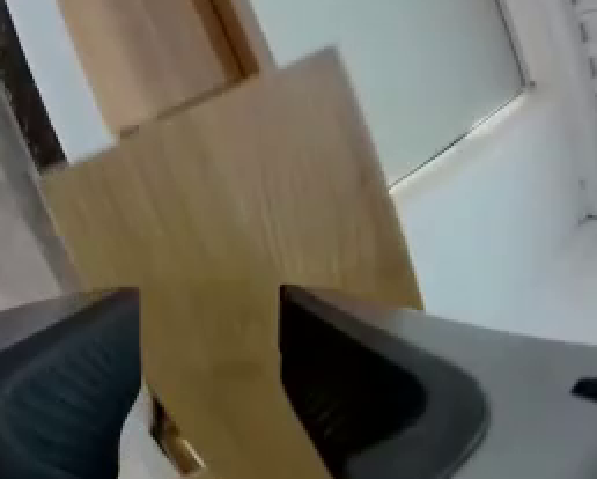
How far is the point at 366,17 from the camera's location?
61.75 inches

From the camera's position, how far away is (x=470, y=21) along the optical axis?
1913 mm

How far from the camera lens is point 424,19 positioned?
1.737 m

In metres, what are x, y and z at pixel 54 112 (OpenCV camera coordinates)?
(-1.094, -0.513, 1.262)

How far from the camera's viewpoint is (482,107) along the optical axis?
2.110m

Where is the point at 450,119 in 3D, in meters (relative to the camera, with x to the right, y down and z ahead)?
(0.921, -0.654, 1.994)

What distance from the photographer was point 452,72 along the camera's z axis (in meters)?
1.922

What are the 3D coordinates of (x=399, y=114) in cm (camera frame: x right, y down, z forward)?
(55.7, -63.3, 181.3)

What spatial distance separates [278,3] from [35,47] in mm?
1173

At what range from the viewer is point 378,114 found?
1755 mm

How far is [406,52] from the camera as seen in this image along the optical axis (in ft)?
5.685

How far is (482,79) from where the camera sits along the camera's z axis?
2058 mm

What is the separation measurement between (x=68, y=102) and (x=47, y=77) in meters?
0.158

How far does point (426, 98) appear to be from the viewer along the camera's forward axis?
1875 millimetres
